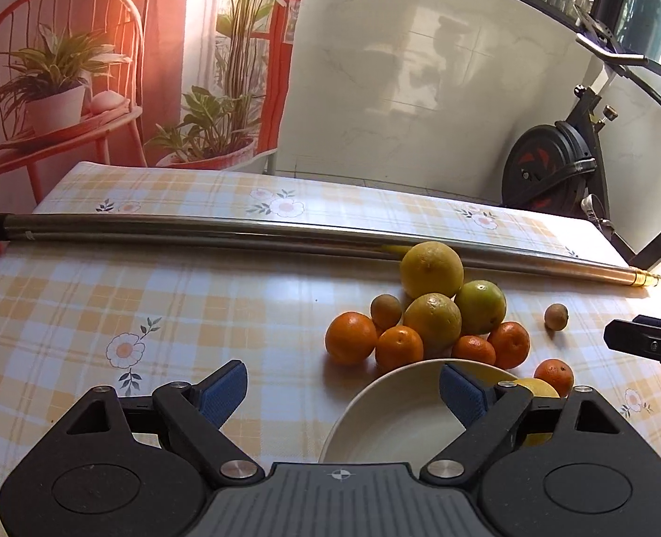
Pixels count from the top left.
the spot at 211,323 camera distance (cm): 25.6
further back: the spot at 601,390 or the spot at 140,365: spot at 601,390
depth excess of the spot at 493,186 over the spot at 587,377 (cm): 127.5
